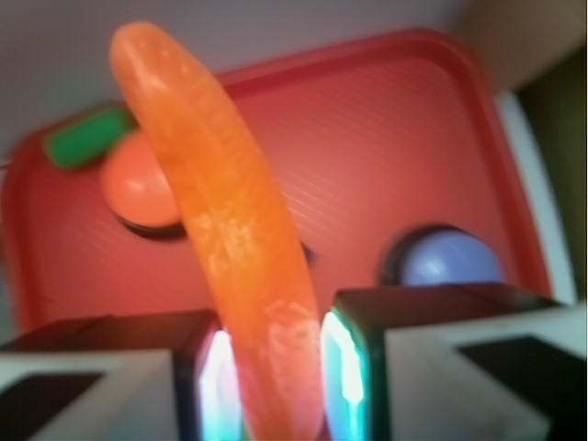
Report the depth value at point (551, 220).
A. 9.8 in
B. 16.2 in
A. 9.8 in
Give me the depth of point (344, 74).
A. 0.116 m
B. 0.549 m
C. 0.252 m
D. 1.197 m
C. 0.252 m
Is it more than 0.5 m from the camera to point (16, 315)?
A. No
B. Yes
A. No
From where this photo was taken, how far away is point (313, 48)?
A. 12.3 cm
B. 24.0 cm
B. 24.0 cm
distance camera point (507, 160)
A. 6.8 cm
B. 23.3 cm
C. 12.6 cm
B. 23.3 cm
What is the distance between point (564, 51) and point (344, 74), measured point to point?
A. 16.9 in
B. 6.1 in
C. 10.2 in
B. 6.1 in
